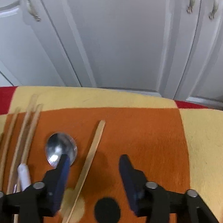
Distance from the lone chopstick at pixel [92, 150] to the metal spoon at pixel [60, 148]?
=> 35mm
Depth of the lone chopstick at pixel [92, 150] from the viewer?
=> 148mm
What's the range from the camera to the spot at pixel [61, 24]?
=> 369mm
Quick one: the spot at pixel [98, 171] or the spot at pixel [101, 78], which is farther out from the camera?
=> the spot at pixel [101, 78]
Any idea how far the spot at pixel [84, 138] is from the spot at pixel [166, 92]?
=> 545mm
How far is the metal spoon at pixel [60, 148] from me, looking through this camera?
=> 134mm
